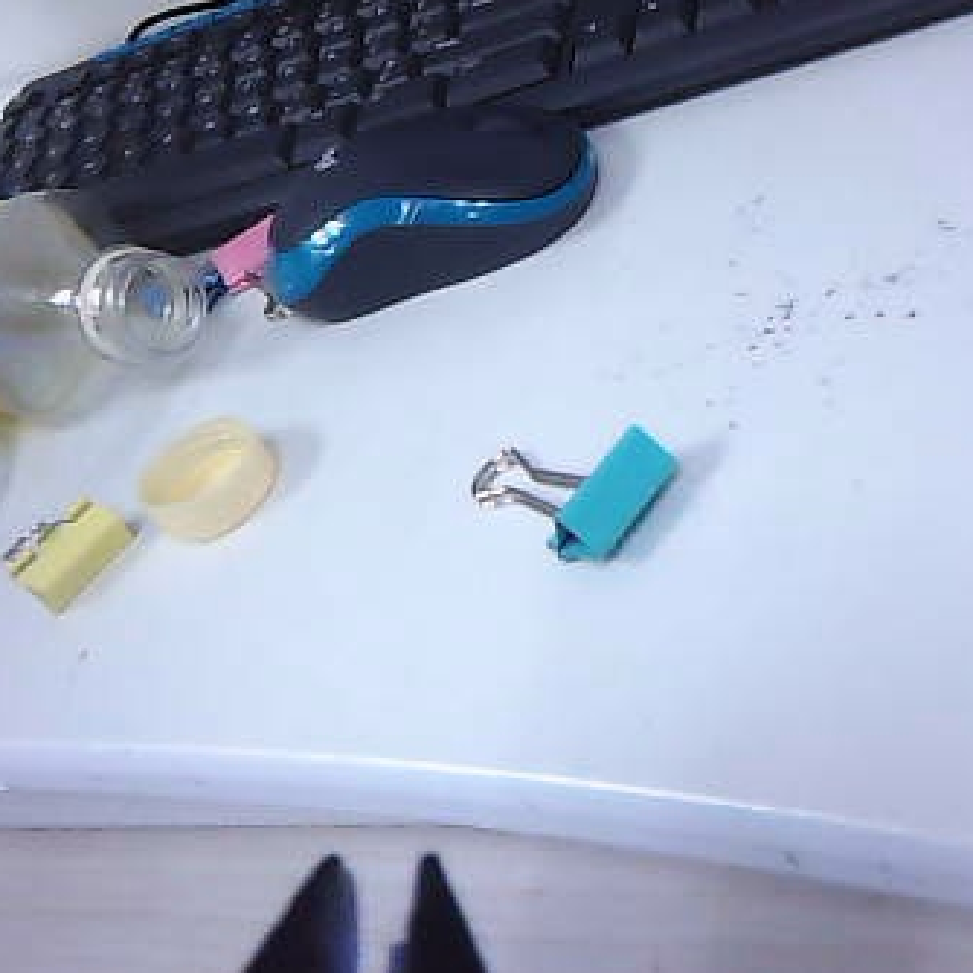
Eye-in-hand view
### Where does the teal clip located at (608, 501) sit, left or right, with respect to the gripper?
Confirmed: right.

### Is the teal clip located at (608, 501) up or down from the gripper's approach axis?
Move down.

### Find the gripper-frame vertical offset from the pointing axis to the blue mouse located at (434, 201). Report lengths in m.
Move 0.063 m down.

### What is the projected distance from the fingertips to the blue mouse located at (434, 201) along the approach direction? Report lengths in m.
It's 0.251 m.

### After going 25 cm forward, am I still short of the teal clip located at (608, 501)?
no

